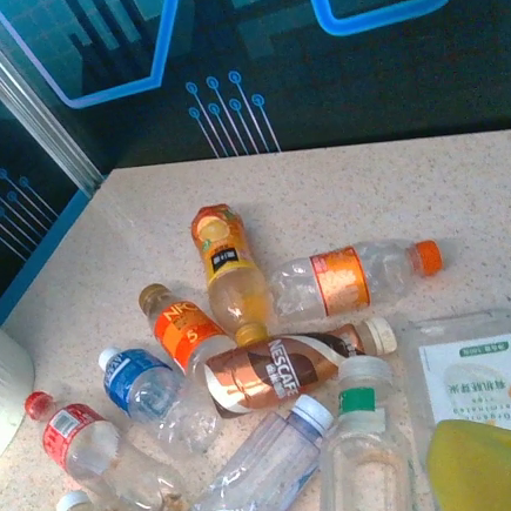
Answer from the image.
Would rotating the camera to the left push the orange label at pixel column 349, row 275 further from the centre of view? yes
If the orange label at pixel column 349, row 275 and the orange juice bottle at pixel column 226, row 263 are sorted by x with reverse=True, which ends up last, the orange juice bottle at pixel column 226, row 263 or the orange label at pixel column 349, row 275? the orange juice bottle
